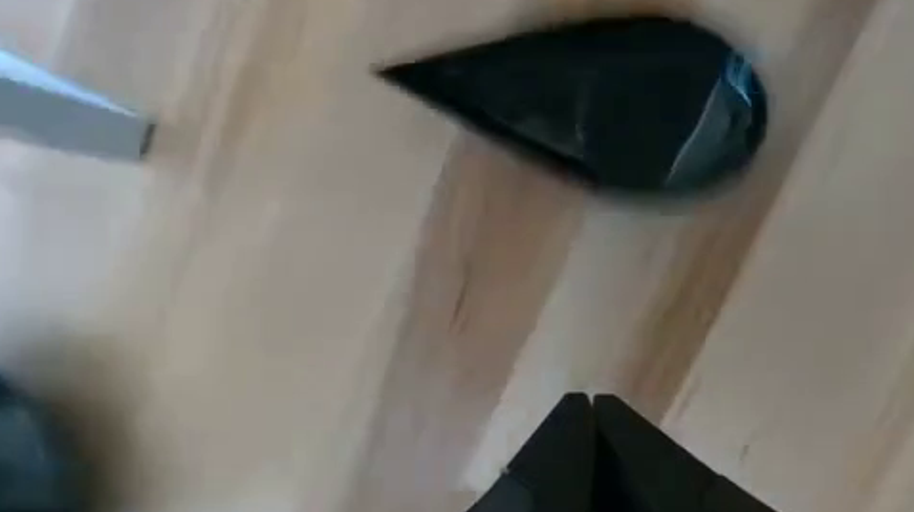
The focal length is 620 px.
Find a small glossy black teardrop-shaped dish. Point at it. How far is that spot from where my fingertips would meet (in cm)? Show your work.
Where the fingertips would meet: at (599, 429), depth ≈ 11.0 cm
Small glossy black teardrop-shaped dish: at (593, 102), depth ≈ 15.9 cm
Forward = object depth - fingertip depth = 15.9 - 11.0 = 4.9 cm
Right of the fingertips ≈ 0.3 cm
Down from the fingertips ≈ -7.5 cm
Distance = √(forward² + right² + down²) = √(4.9² + 0.3² + (-7.5)²) = 9.0 cm
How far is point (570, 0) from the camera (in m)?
0.168
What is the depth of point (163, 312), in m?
0.205
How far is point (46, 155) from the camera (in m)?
0.208
